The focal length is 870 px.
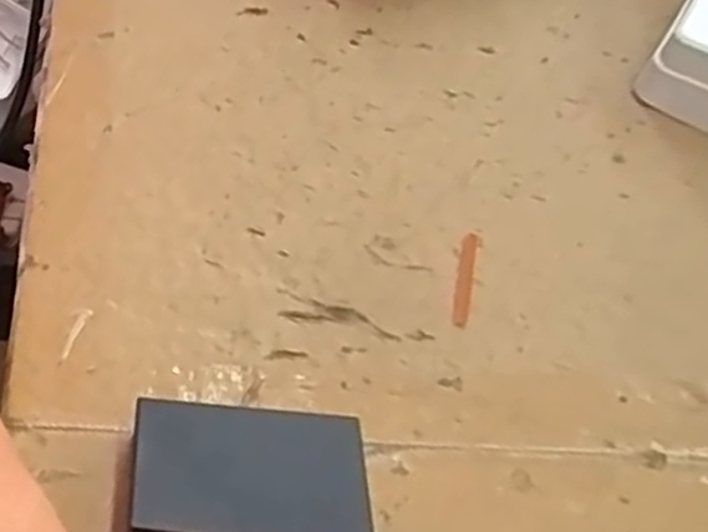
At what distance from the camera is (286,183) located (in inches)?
10.33

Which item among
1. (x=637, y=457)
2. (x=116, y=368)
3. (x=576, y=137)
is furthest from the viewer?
(x=576, y=137)

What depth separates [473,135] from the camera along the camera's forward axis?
0.294 m

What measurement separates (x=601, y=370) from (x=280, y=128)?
0.357ft

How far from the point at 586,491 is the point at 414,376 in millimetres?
43

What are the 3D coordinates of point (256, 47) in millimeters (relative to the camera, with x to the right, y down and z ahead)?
(-33, -75, 298)

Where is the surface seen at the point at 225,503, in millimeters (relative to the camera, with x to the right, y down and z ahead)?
(-27, 47, 181)

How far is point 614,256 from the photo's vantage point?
27.4 cm

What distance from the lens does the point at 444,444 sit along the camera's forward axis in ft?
0.735

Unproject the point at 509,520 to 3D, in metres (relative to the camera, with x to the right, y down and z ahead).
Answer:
(0.031, 0.054, 0.216)

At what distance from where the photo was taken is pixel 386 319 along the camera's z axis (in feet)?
0.793

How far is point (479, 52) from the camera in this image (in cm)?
32.1

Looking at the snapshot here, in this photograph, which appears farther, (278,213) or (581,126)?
(581,126)

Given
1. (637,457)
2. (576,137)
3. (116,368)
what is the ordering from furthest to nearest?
(576,137)
(637,457)
(116,368)

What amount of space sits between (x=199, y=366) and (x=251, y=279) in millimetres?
31

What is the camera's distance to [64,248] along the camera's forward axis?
227mm

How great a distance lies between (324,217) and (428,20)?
0.357 feet

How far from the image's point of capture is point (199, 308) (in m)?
0.228

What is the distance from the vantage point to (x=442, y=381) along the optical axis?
9.23 inches

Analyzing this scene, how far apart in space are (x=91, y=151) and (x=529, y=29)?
0.557ft

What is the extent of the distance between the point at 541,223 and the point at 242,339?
10.0cm

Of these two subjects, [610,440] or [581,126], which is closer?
[610,440]

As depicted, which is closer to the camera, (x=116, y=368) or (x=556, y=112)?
(x=116, y=368)
